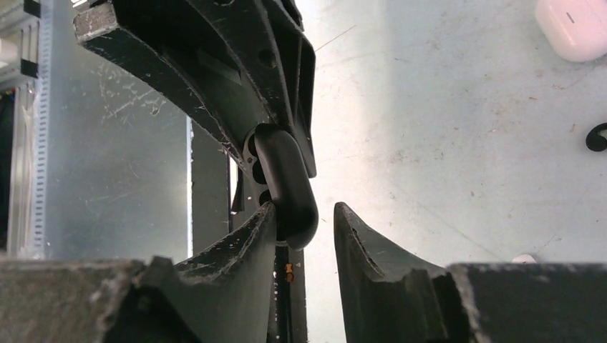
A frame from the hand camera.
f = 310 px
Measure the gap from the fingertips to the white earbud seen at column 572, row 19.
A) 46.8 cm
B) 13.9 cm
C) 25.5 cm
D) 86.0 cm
C
